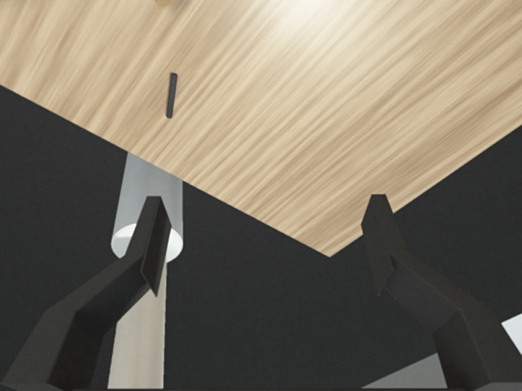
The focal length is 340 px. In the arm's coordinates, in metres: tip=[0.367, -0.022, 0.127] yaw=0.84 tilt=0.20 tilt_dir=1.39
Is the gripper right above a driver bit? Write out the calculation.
Driver bit: pixel (171, 95)
Spot straight below the gripper: (220, 32)
Error right in the image ~ -0.053 m
Error up in the image ~ -0.052 m
Image right, in the arm's axes = (cos(yaw), sin(yaw)) = (cos(0.84), sin(0.84)) = (0.667, 0.745)
Image up, in the arm's axes = (-sin(yaw), cos(yaw)) = (-0.745, 0.667)
Move = error right * image right + error up * image up = -0.053 * (0.667, 0.745) + (-0.052) * (-0.745, 0.667) = (0.003, -0.074) m
New position = tip + move = (0.367, -0.022) + (0.003, -0.074) = (0.370, -0.096) m
Length of the move = sqrt(0.003**2 + (-0.074)**2) = 0.074 m
Lined up (within 0.02 m)? 0.074 >= 0.02, so no
